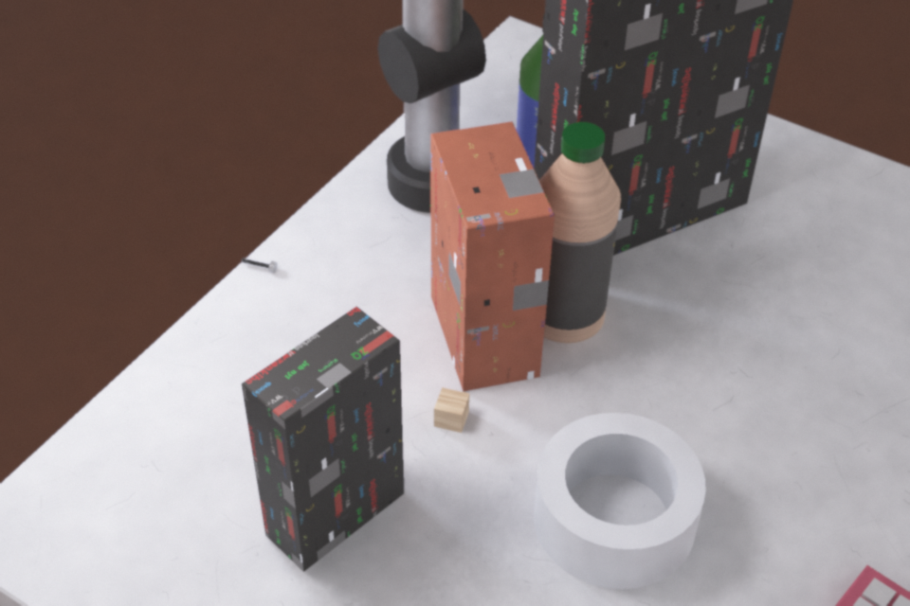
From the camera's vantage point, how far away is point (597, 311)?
1.039 m

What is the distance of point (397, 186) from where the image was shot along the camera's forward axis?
1145 mm

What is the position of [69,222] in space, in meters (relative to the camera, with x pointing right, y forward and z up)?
(-0.694, 2.427, 0.144)

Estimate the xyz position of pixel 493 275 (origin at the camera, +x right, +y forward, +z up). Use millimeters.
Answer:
(27, 933, 19)

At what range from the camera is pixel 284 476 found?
0.837 metres

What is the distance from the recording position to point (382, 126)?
2626 millimetres

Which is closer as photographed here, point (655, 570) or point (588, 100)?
point (655, 570)

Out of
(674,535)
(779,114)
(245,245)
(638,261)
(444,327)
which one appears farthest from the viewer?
(779,114)

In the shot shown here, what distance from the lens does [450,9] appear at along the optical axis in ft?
3.359

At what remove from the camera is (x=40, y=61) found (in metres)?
2.760

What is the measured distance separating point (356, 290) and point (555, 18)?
10.89 inches

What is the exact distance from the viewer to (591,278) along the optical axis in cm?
100.6

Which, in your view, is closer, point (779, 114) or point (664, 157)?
point (664, 157)

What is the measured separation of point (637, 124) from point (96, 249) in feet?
5.125

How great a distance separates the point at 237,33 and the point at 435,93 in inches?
73.00

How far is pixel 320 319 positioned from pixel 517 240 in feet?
0.722

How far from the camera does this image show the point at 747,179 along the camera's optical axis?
1143 millimetres

